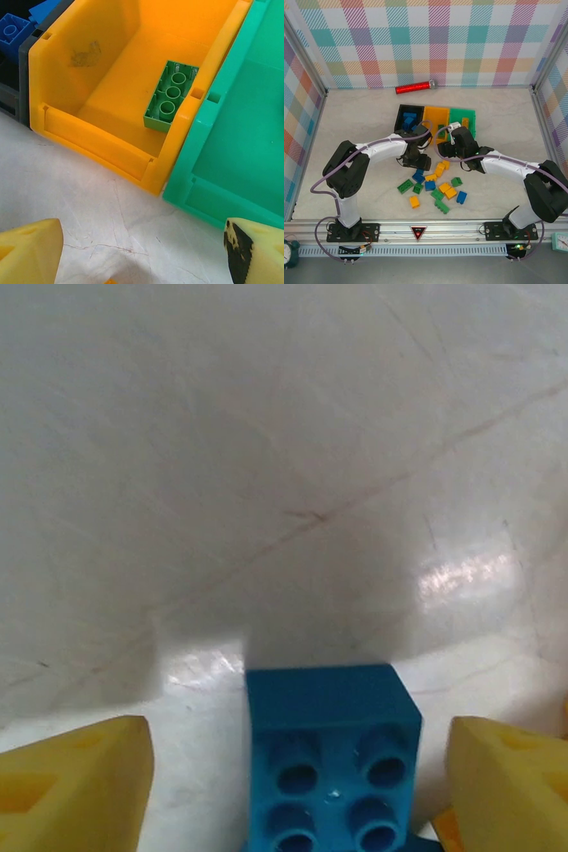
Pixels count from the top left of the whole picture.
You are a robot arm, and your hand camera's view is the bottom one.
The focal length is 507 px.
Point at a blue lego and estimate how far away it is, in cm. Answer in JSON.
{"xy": [333, 757], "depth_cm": 9.2}
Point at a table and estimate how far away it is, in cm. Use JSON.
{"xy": [278, 437], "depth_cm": 9.0}
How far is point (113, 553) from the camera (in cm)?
9.2
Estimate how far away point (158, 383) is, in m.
0.084
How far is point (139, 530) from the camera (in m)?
0.091
